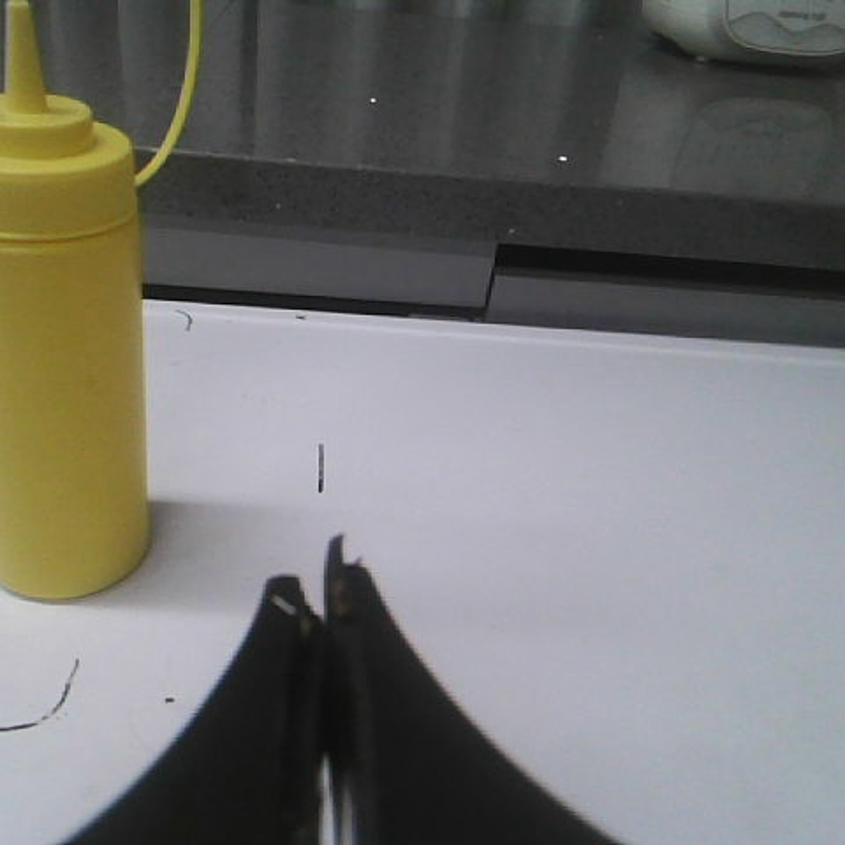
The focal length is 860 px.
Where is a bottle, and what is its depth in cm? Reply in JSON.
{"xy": [43, 361], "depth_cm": 26.7}
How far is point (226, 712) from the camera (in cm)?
7.9
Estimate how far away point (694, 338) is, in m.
0.55
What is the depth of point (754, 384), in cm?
50.6
